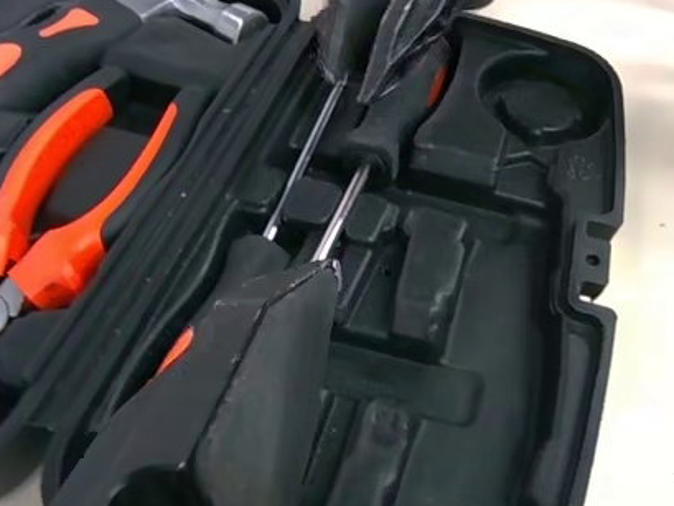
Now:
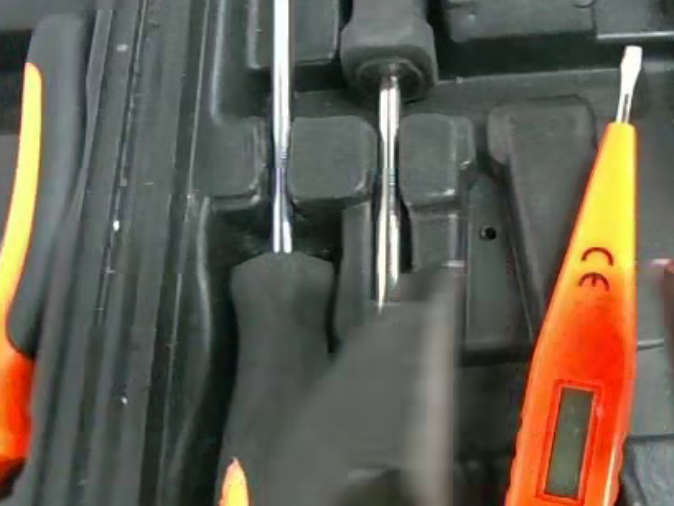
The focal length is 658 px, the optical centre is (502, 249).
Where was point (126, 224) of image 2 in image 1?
[188, 196]
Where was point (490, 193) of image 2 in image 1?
[397, 252]
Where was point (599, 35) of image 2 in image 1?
[496, 191]
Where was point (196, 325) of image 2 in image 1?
[203, 259]
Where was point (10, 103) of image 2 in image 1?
[150, 120]
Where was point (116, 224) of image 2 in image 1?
[183, 194]
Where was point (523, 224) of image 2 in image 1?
[403, 268]
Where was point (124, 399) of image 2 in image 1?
[148, 279]
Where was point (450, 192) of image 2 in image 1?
[371, 239]
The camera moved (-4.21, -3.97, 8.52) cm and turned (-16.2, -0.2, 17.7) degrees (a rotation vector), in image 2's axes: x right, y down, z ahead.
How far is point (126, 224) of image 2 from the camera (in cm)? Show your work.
Match in image 1: (188, 196)
Lens distortion: small
With the camera's turn undone = (188, 196) rotated by (16.2, 0.2, -17.7) degrees = (147, 108)
Parallax in y = 108 − 224 = -116 px
Pixels from centre = 108 − 249 = -141 px
Depth = (focal length × move down − pixels from centre × move ahead) ÷ parallax = (658 × (-3.97) − (-141) × 8.52) ÷ (-116) = (-2612.26 − (-1201.32)) ÷ (-116) = -1410.94 ÷ (-116) = 12.2 cm
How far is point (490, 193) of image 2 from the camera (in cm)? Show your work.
Match in image 1: (397, 252)
Lens distortion: small
With the camera's turn undone = (397, 252) rotated by (16.2, 0.2, -17.7) degrees = (373, 98)
Parallax in x = 373 − 490 = -117 px
Pixels from centre = 373 − 502 = -129 px
Depth = (focal length × move right − pixels from centre × move ahead) ÷ parallax = (658 × (-4.21) − (-129) × 8.52) ÷ (-117) = (-2770.18 − (-1099.08)) ÷ (-117) = -1671.1 ÷ (-117) = 14.3 cm
